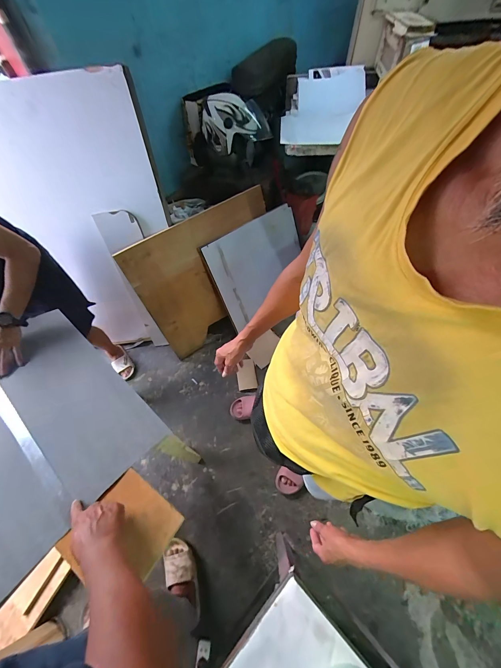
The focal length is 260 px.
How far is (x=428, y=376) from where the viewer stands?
192 mm

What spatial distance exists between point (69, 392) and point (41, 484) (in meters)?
0.212

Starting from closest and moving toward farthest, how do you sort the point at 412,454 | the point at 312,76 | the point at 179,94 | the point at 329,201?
the point at 412,454 → the point at 329,201 → the point at 312,76 → the point at 179,94

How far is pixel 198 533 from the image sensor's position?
1144 mm

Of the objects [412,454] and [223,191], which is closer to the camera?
[412,454]

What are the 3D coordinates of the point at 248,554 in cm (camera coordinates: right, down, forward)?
(-1.0, 91.5, 111.1)

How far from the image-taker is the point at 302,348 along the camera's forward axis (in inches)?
14.76

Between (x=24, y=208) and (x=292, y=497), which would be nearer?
(x=292, y=497)

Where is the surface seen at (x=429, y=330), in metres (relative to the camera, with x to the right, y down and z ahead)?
(0.127, -0.003, 0.188)

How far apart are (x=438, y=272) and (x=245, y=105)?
1332 mm

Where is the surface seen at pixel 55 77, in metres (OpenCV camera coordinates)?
(-0.626, -0.825, 0.810)

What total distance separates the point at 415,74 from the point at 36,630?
68.93 inches

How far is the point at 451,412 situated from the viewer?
185 millimetres

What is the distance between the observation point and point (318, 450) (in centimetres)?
37.7

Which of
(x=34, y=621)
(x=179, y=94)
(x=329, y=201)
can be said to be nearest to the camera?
(x=329, y=201)

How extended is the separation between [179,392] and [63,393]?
82.7 cm

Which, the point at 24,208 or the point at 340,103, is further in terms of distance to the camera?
the point at 24,208

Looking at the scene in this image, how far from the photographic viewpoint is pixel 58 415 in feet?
2.180

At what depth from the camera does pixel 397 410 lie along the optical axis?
0.216m

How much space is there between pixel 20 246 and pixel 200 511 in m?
1.230

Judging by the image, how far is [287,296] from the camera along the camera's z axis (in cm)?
53.8

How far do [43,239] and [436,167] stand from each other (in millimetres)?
2038

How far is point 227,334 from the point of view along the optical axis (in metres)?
1.685
